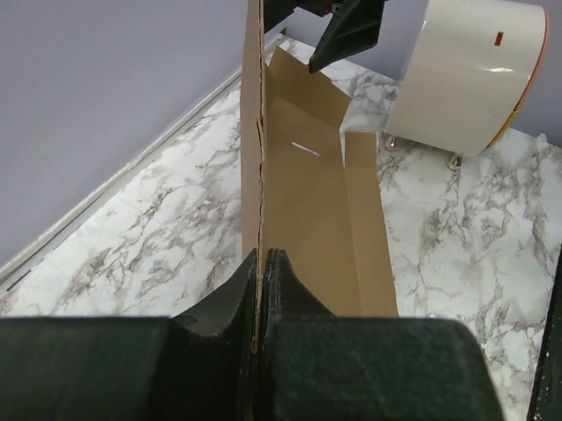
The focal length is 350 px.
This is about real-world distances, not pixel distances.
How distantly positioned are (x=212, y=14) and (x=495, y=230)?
2.158 feet

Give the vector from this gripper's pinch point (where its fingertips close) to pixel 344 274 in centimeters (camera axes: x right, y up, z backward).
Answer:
(8.7, -5.9, -30.3)

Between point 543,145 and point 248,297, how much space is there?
0.853 metres

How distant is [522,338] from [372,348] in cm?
60.6

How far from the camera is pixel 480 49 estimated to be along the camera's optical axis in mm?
485

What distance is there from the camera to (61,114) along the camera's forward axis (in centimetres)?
49.2

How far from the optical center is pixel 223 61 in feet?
2.465

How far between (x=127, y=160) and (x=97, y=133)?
0.298ft

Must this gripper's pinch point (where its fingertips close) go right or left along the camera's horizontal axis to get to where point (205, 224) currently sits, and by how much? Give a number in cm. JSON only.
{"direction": "left", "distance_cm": 12.6}

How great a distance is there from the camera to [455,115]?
54.1 cm

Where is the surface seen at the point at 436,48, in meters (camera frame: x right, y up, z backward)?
(0.222, 0.243, -0.497)

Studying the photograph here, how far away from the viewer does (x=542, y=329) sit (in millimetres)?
511

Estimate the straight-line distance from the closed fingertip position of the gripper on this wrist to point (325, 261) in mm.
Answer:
300

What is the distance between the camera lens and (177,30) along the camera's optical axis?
600 millimetres

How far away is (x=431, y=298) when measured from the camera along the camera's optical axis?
0.528m

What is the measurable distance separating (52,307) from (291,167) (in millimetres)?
400

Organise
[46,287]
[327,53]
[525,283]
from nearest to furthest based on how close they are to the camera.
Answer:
[327,53] < [46,287] < [525,283]

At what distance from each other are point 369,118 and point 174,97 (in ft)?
1.319

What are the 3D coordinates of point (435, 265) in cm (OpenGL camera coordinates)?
(24.5, -8.2, -55.7)

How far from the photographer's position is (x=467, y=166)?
67.4 centimetres

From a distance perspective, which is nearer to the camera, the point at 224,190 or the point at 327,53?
the point at 327,53

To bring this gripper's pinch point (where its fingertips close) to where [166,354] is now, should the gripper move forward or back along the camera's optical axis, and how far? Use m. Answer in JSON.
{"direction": "back", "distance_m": 0.117}

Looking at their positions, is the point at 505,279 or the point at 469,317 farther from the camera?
the point at 505,279

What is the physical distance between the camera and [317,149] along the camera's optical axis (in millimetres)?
535

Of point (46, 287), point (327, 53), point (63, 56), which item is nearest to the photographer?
point (327, 53)

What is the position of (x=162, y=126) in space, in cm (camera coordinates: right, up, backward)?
(-24.3, 17.6, -68.3)

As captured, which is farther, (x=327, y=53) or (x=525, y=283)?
(x=525, y=283)
